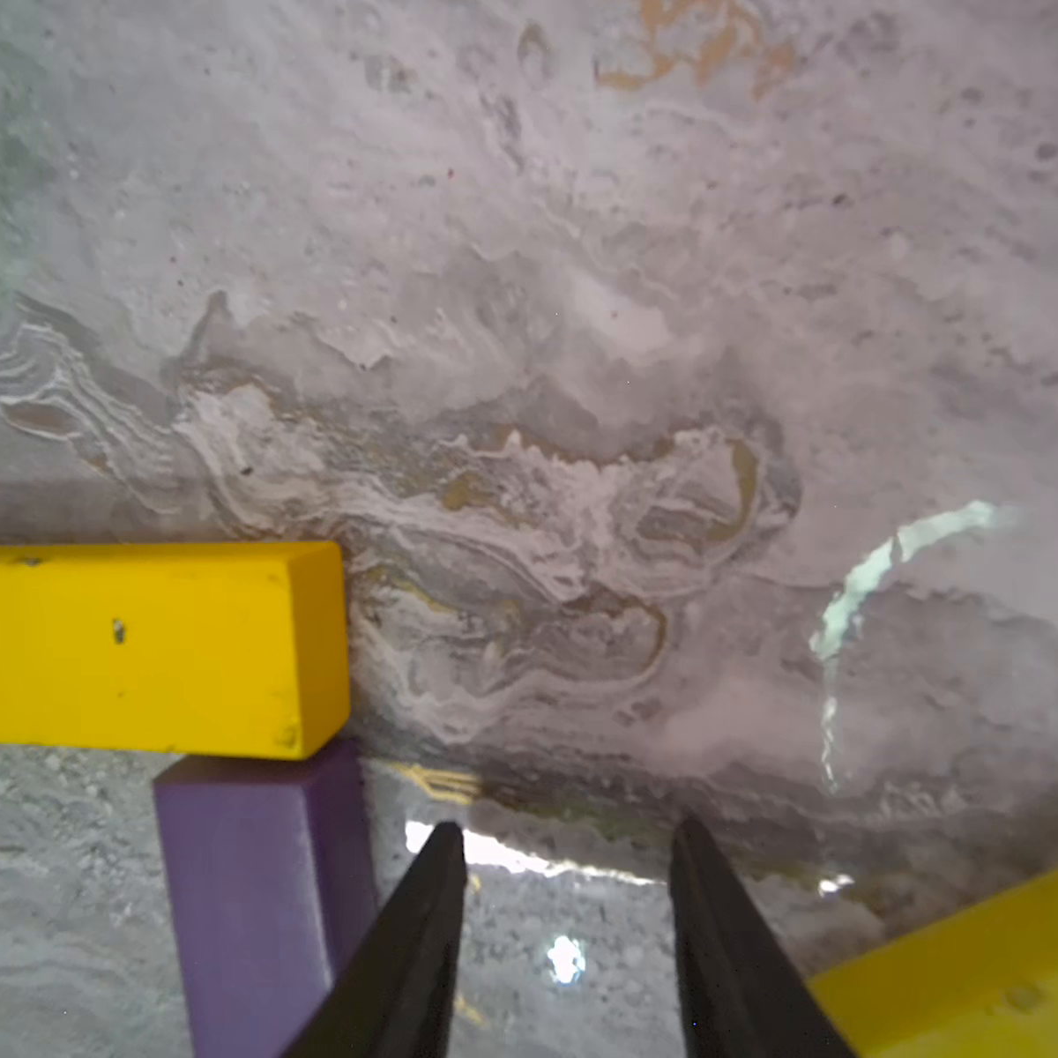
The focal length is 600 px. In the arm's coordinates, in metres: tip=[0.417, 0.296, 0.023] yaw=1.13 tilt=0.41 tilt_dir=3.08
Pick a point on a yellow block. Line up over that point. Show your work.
Yellow block: at (79, 647)
Going straight down, the gripper lands at: (570, 834)
Gap right in the image ≈ -0.077 m
Gap up in the image ≈ 0.031 m
Image right, in the arm's axes = (cos(yaw), sin(yaw)) = (cos(1.13), sin(1.13)) = (0.427, 0.904)
Image up, in the arm's axes = (-sin(yaw), cos(yaw)) = (-0.904, 0.427)
Move = gap right * image right + gap up * image up = -0.077 * (0.427, 0.904) + 0.031 * (-0.904, 0.427) = (-0.061, -0.056) m
Goal = tip + move = (0.417, 0.296) + (-0.061, -0.056) = (0.356, 0.240) m
Distance to move = sqrt((-0.061)^2 + (-0.056)^2) = 0.083 m
Already lined up (within 0.02 m)? 0.083 >= 0.02, so no
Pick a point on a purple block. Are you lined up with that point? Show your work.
Purple block: at (254, 897)
Going straight down, the gripper lands at: (570, 834)
Gap right in the image ≈ -0.048 m
Gap up in the image ≈ -0.005 m
Image right, in the arm's axes = (cos(yaw), sin(yaw)) = (cos(1.13), sin(1.13)) = (0.427, 0.904)
Image up, in the arm's axes = (-sin(yaw), cos(yaw)) = (-0.904, 0.427)
Move = gap right * image right + gap up * image up = -0.048 * (0.427, 0.904) + (-0.005) * (-0.904, 0.427) = (-0.016, -0.046) m
Goal = tip + move = (0.417, 0.296) + (-0.016, -0.046) = (0.401, 0.250) m
Distance to move = sqrt((-0.016)^2 + (-0.046)^2) = 0.049 m
Lined up (within 0.02 m)? 0.049 >= 0.02, so no
